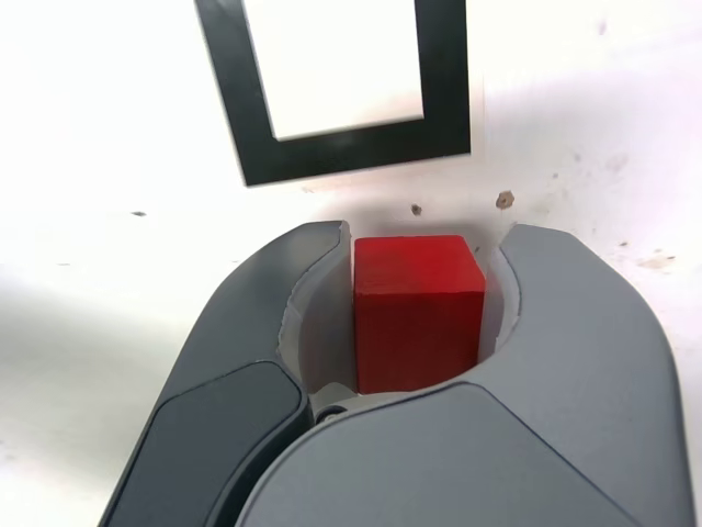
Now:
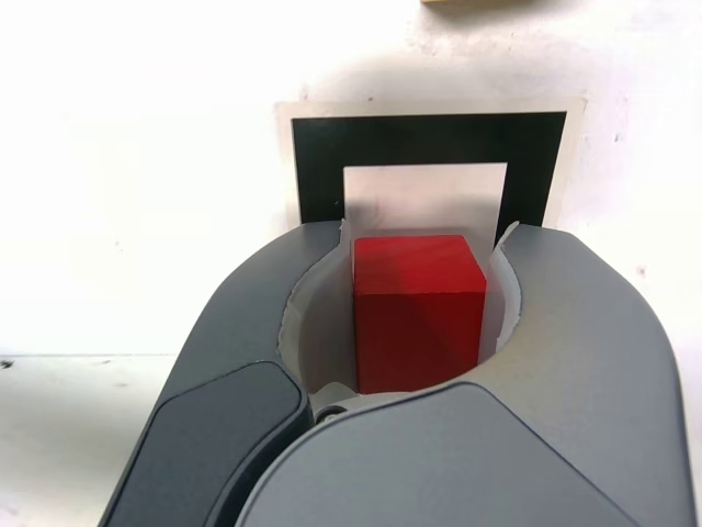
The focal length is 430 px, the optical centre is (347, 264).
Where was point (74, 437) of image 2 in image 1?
[33, 339]
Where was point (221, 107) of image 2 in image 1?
out of view
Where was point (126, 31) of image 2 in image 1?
out of view
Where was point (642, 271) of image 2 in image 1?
[603, 28]
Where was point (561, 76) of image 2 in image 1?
out of view
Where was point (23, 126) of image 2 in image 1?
out of view
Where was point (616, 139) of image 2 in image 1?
out of view
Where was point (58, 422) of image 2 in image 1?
[14, 319]
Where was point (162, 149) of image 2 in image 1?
out of view
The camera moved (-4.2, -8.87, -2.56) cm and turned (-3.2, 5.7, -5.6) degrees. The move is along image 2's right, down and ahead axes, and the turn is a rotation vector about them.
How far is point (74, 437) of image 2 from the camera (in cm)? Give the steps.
Same point in image 1: (33, 339)
Lens distortion: small
Corrected for the turn = (33, 339) rotated by (3.2, -5.7, 5.6) degrees = (-41, 284)
Disparity in y = 284 - 437 = -153 px
Pixels from centre = 284 - 264 = 20 px
Depth = (focal length * move down - pixels from centre * move ahead) / disparity = (430 * (-8.87) - 20 * (-2.56)) / (-153) = (-3814.1 - (-51.2)) / (-153) = -3762.9 / (-153) = 24.6 cm
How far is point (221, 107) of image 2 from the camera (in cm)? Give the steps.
Same point in image 1: out of view, so can't triangulate
Estimated depth ~ 15.0 cm
